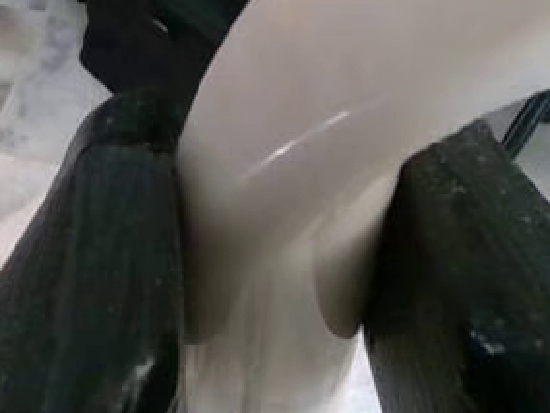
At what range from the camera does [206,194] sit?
0.068 m

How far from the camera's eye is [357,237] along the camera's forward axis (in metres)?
0.071

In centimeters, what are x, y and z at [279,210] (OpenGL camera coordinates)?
(0.0, 0.0, -6.6)

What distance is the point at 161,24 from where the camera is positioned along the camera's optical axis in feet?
2.828

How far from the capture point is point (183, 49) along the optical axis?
2.839ft

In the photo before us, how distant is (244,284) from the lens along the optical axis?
7.4cm

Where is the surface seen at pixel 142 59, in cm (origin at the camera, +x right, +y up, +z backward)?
(-16.3, 18.1, -94.3)

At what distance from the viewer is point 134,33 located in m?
0.921

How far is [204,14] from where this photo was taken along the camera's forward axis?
0.814 m

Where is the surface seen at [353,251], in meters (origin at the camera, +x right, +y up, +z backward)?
(0.007, -0.004, -0.073)

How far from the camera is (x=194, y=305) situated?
0.259 ft

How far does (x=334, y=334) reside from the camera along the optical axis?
85 mm
